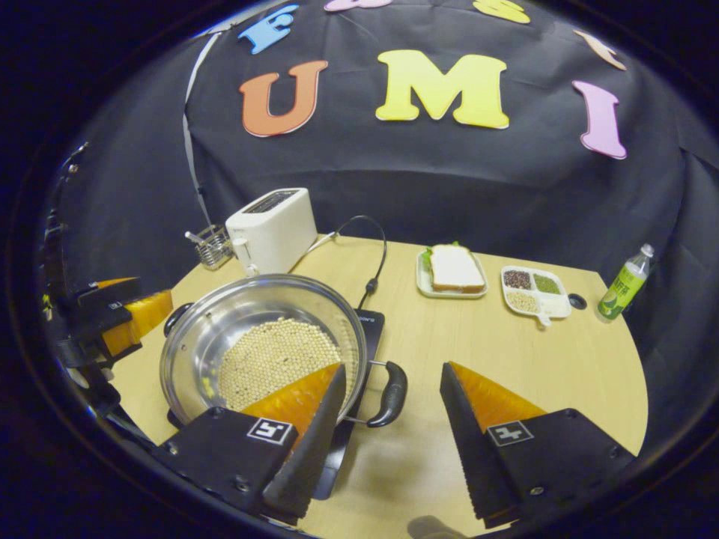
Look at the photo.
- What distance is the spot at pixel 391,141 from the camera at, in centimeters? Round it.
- I'd estimate 57 centimeters.
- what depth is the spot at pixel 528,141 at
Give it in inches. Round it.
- Looks like 17 inches.
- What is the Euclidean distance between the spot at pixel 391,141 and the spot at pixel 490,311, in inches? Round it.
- Close to 21 inches.
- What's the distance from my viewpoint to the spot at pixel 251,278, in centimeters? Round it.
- Roughly 31 centimeters.
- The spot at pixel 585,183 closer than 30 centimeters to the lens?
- No.
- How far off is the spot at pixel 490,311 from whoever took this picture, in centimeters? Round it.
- About 41 centimeters.
